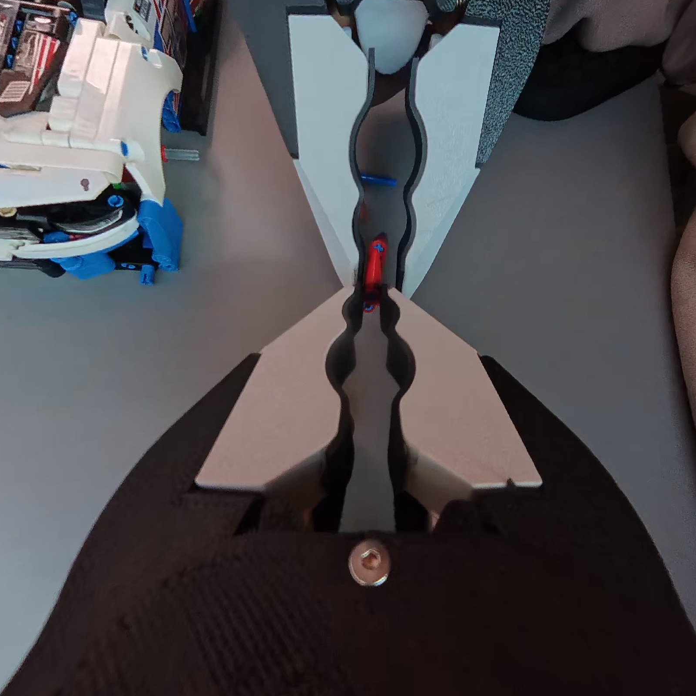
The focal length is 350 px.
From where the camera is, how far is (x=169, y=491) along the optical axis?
0.221 ft

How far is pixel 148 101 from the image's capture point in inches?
5.34

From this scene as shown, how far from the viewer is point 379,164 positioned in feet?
0.638

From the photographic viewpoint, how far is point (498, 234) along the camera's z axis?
193 millimetres

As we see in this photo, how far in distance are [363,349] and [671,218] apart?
0.752 ft

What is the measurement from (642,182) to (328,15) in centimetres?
23.7

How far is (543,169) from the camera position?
0.208 m

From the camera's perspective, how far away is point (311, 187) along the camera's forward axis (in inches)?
4.99

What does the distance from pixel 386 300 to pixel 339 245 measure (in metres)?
0.035

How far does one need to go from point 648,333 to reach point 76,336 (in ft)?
0.942

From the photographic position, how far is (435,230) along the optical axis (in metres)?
0.133

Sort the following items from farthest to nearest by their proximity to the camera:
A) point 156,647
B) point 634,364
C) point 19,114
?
point 634,364 > point 19,114 > point 156,647

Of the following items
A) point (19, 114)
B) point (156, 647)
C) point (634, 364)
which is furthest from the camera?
point (634, 364)

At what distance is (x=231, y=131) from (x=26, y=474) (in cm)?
17.9

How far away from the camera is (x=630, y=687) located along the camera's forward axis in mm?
41

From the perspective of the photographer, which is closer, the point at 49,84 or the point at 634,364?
the point at 49,84

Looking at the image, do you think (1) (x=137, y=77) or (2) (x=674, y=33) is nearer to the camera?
(1) (x=137, y=77)

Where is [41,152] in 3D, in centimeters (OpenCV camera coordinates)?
(-10.3, -6.7, 12.2)

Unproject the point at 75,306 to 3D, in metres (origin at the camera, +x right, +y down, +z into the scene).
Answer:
(-0.115, -0.019, 0.157)

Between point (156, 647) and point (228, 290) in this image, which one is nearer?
point (156, 647)

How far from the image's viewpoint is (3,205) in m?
0.120

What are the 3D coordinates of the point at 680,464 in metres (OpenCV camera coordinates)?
(0.171, 0.058, 0.171)

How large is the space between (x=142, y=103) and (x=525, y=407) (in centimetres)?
17.1
